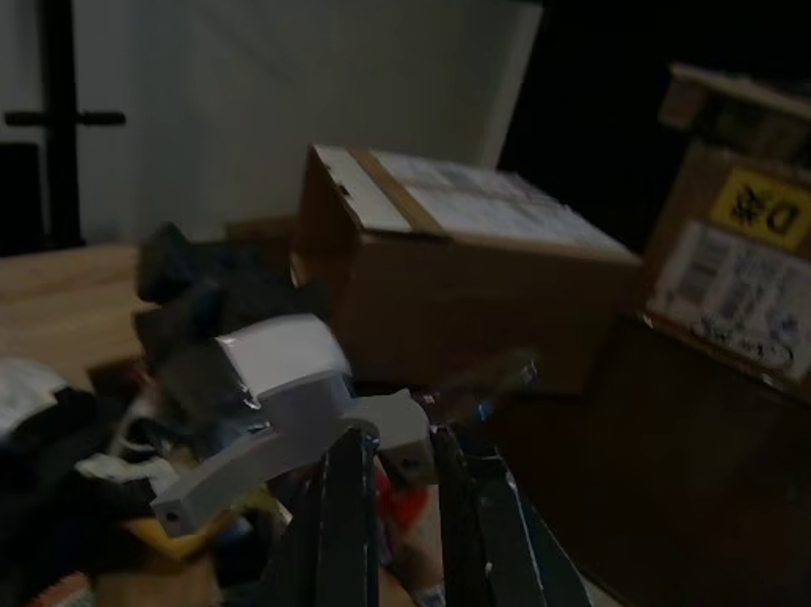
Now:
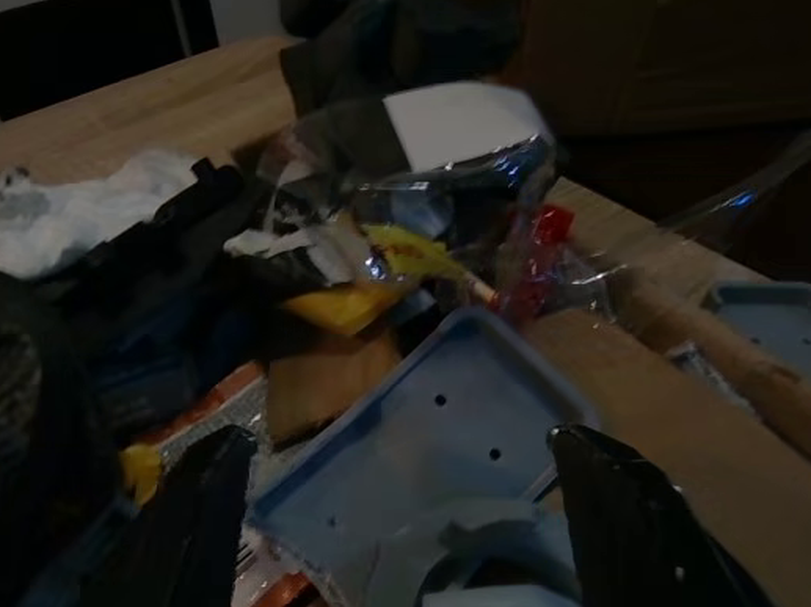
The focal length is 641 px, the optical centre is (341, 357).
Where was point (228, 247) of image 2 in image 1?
[79, 467]
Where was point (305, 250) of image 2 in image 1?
[148, 480]
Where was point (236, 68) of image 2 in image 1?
[97, 269]
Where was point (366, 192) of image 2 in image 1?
[206, 444]
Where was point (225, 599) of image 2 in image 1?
on the gripper
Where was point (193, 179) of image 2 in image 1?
[53, 401]
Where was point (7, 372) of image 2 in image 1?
out of view
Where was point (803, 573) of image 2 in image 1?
out of view
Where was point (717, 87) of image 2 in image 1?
[486, 359]
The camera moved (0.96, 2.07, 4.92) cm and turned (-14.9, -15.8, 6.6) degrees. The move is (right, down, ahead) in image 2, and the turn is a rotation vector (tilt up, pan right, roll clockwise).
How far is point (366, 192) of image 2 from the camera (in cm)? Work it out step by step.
Match in image 1: (206, 444)
Lens distortion: small
Without the rotation = (206, 444) rotated by (14.9, 15.8, -6.6) degrees = (387, 280)
Parallax in y = 280 - 192 = 88 px
Pixels from centre = 280 - 357 = -77 px
Depth = (focal length × move down - pixels from centre × move ahead) / parallax = (641 × 2.07 - (-77) × 4.92) / 88 = (1326.87 - (-378.84)) / 88 = 1705.71 / 88 = 19.4 cm
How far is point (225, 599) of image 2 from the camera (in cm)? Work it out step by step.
Match in image 1: it moves with the camera, so can't triangulate
Estimated depth ≈ 8.8 cm
